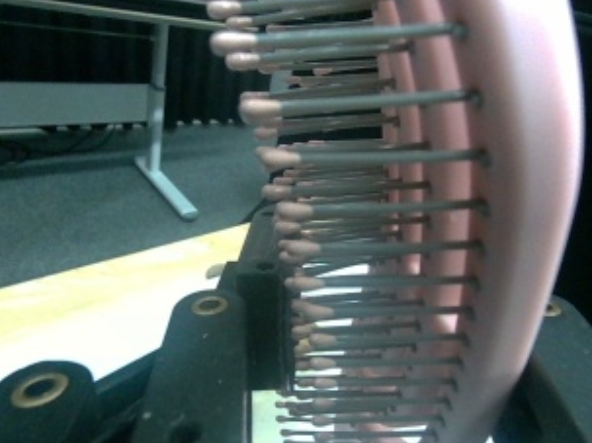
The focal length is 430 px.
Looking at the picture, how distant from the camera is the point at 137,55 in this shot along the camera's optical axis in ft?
5.808

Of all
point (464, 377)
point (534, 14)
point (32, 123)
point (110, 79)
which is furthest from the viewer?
point (110, 79)

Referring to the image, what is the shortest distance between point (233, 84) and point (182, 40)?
41.8 cm

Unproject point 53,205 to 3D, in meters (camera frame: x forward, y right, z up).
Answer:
(1.539, -0.864, 0.056)

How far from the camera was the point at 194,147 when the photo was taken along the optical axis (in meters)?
2.193

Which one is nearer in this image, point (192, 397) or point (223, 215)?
point (192, 397)

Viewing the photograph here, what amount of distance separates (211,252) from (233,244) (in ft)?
0.112

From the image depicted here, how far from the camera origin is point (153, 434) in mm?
50

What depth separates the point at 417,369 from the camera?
0.070 metres

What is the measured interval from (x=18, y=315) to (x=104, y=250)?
107.0cm

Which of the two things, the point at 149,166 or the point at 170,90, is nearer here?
the point at 149,166

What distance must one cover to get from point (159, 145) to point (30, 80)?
0.489 m

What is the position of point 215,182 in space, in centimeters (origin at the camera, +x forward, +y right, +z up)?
(193.0, -35.9, 17.6)

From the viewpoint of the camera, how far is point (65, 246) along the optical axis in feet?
4.521

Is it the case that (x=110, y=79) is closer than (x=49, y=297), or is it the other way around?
(x=49, y=297)

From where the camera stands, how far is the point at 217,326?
0.070 meters

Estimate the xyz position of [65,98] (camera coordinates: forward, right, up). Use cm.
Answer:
(152.6, -81.5, 43.6)

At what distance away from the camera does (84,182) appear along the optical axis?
5.577 feet

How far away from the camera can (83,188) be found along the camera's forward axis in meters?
1.664

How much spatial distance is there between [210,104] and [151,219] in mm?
971

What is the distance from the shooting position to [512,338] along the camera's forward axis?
60 millimetres

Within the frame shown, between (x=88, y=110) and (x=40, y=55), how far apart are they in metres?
0.236

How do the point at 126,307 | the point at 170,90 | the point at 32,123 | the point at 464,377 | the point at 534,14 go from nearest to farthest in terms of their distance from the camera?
1. the point at 534,14
2. the point at 464,377
3. the point at 126,307
4. the point at 32,123
5. the point at 170,90
